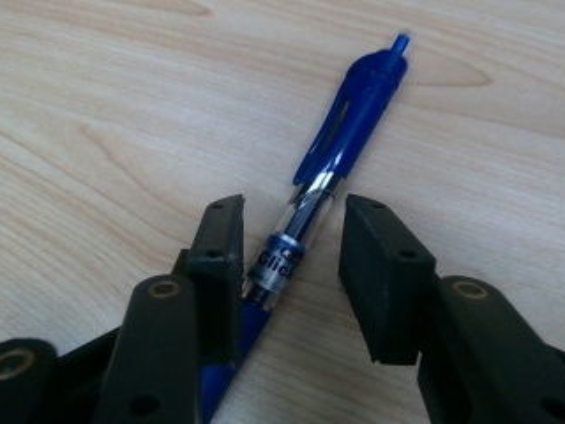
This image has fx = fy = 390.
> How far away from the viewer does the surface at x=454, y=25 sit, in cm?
13.0 cm
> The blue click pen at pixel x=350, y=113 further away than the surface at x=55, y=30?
no
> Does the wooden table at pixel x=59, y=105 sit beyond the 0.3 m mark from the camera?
no
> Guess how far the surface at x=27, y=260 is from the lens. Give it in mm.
121 mm
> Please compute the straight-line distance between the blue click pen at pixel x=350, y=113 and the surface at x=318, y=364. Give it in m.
0.073 m
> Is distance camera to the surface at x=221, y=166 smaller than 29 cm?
yes
